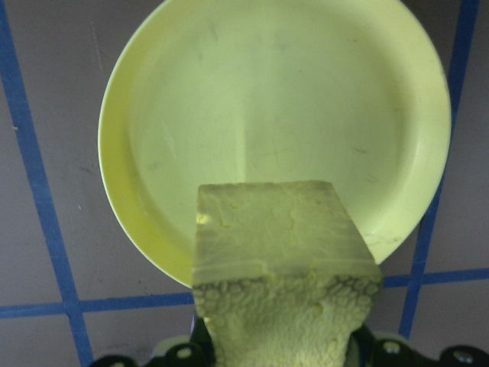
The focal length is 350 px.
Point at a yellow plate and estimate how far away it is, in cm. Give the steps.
Pixel: (241, 91)
Opposite edges: (98, 142), (448, 142)
Span in the image = 448 - 98 = 350 px
Actual span ≈ 18.5 cm
Depth = focal length × actual span / span in the image = 350 × 18.5 / 350 = 18.5 cm
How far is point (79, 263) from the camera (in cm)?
22.2
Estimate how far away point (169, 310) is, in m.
0.244
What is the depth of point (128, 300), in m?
0.237
